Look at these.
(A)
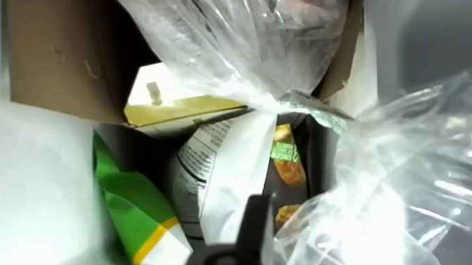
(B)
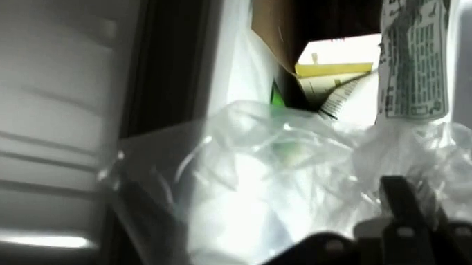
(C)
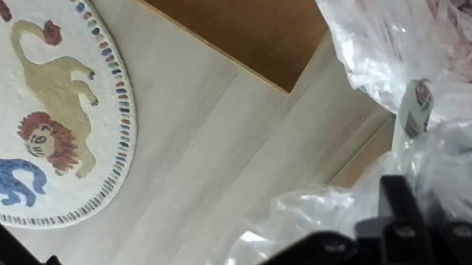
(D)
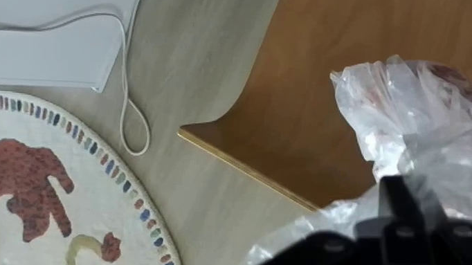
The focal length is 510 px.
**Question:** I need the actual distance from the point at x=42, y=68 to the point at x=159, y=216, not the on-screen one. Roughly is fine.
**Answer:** Roughly 49cm.

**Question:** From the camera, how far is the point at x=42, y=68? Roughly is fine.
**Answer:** Close to 137cm.

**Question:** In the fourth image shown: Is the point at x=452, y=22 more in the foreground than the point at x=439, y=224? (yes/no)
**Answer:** no

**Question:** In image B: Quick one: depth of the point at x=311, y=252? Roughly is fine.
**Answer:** It's roughly 11cm from the lens.

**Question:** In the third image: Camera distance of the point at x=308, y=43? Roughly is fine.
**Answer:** I'd say 102cm.

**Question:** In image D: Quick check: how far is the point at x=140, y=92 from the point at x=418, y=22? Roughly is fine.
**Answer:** Approximately 102cm.

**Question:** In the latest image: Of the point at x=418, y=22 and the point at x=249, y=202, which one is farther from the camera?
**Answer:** I'd go with the point at x=249, y=202.

